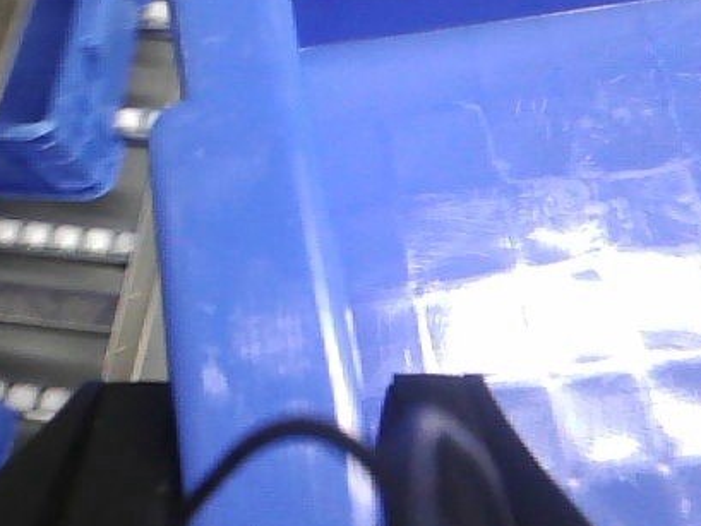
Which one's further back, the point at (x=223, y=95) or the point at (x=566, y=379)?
The point at (x=566, y=379) is the farther one.
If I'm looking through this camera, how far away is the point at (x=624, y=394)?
It's about 27.4 centimetres away.
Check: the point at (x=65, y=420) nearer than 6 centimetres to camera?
No.
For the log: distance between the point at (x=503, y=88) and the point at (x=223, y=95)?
Roughly 21.5 centimetres in a straight line.
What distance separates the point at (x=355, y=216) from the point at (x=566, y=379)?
Estimated: 8.4 centimetres.
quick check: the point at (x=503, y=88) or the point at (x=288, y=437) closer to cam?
Should be the point at (x=288, y=437).
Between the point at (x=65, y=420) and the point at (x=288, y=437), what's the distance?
About 2.6 centimetres.
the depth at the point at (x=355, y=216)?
Somewhere near 29.4 centimetres.
